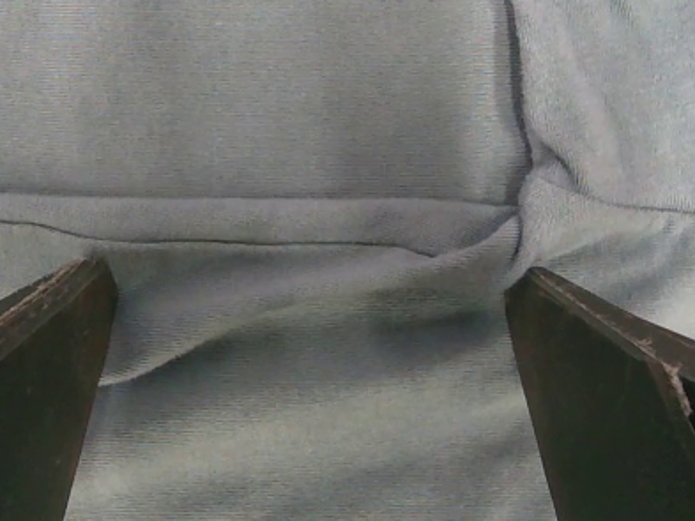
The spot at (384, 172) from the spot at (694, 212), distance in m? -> Roughly 0.068m.
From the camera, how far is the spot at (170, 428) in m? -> Roughly 0.158m.
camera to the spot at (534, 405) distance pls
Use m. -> Roughly 0.139m.
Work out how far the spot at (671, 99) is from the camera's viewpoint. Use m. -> Roughly 0.146m.
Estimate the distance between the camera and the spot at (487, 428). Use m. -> Roughly 0.160m.
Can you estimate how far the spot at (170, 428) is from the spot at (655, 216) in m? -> Roughly 0.116m.
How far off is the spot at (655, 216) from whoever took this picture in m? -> Roughly 0.151m.
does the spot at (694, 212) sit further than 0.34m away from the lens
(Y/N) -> N.
